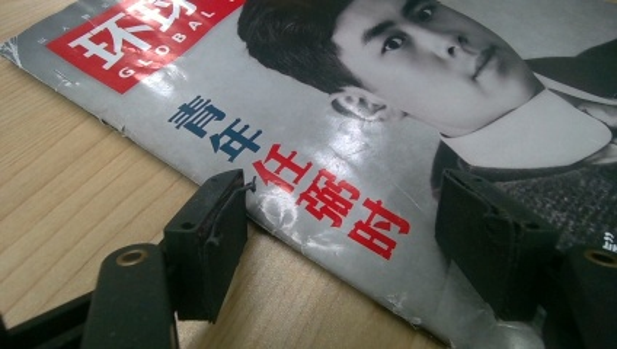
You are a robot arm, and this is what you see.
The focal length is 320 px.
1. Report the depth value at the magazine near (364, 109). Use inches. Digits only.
5
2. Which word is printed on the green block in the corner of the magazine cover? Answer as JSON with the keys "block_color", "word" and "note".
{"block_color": "red", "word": "GLOBAL", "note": "The block is red, not green; GLOBAL is the English word readable on it."}
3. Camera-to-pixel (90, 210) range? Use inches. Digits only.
4
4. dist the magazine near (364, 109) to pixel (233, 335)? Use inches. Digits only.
4
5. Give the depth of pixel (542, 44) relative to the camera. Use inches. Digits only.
7
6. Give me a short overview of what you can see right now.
A glossy magazine with a grey cover lies on a light wooden surface, showing a black-and-white portrait of a person and some Chinese characters. The two dark fingers of your gripper reach in from the bottom of the view, and the cover catches some light reflections.
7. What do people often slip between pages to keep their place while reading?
A bookmark
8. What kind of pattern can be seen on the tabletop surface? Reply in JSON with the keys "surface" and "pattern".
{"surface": "tabletop", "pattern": "light wood grain"}
